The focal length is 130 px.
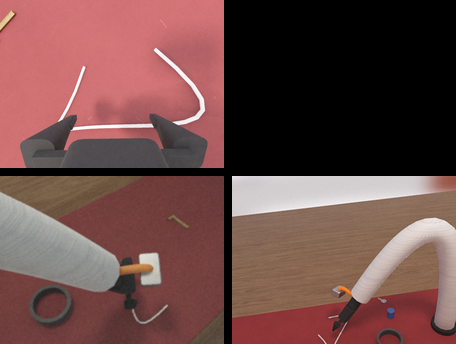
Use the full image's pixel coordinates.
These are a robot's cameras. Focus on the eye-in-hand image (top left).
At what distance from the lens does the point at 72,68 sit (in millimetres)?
183

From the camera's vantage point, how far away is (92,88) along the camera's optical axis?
0.167 m

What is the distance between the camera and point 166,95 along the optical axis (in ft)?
0.445

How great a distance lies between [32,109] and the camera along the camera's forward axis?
0.196 meters

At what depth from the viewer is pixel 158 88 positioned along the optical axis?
0.457 feet

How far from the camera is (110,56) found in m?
0.165

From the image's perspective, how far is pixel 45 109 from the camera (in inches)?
7.41

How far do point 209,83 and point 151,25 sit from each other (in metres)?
0.088

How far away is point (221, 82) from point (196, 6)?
0.084 m

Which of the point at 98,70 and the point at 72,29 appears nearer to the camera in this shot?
the point at 98,70

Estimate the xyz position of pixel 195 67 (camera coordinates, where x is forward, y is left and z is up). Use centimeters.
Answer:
(13.0, -8.4, 1.6)

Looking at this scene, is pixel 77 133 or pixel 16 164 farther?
pixel 16 164

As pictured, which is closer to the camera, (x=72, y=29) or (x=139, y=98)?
(x=139, y=98)

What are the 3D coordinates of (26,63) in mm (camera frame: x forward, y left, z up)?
(216, 142, 34)

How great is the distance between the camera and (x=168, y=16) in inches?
5.81

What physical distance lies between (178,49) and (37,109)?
0.667 feet

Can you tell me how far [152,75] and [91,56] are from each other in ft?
0.271
